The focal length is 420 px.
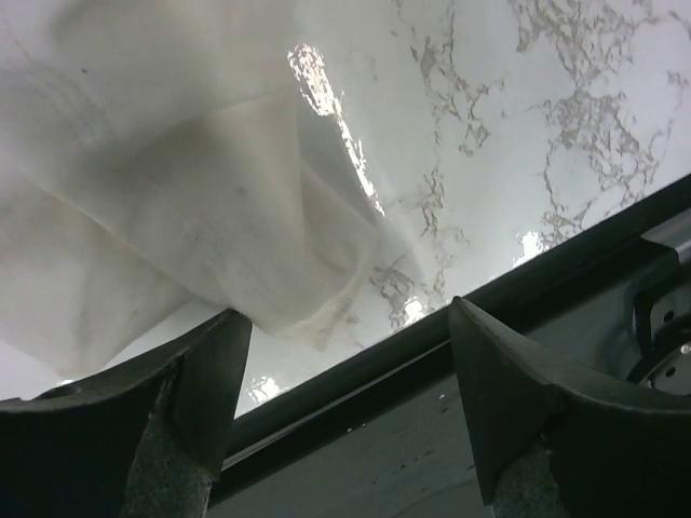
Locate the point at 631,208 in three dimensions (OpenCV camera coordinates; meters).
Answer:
(0.124, -0.023, 0.185)

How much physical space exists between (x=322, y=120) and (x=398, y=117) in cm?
2.6

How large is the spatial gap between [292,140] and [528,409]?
9.7cm

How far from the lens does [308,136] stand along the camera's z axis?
0.437 ft

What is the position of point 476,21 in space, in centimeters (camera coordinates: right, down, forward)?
(4.0, -7.6, 13.4)

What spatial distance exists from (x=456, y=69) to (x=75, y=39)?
0.357 feet

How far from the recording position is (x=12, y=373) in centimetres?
13.7

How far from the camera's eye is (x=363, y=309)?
165mm

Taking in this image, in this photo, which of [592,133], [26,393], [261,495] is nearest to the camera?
[26,393]

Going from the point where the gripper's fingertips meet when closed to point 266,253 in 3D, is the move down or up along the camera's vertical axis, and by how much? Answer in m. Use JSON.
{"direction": "up", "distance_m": 0.021}

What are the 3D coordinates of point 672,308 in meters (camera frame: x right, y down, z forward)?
(0.156, 0.023, 0.203)

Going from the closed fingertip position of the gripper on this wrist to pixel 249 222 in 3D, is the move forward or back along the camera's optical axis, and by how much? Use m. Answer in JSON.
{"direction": "back", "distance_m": 0.023}

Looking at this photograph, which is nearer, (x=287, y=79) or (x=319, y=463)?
(x=287, y=79)

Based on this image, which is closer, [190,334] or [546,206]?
[190,334]

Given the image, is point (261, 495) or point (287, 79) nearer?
point (287, 79)

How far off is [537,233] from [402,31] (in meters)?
0.097

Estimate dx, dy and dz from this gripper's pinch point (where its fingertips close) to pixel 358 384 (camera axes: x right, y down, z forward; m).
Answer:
(0.005, 0.035, 0.033)

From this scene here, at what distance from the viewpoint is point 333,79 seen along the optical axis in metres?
0.129

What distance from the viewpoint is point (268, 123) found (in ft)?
0.400

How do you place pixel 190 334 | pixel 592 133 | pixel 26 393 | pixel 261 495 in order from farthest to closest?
pixel 261 495
pixel 592 133
pixel 26 393
pixel 190 334

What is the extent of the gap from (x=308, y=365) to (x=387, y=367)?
3.6 cm

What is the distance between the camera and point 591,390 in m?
0.074

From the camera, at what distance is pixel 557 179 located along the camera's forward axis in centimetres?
16.7

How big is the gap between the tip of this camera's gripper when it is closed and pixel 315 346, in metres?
0.025

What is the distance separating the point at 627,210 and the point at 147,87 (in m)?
0.193

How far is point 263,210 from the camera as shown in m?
0.126

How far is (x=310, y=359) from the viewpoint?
0.551 ft
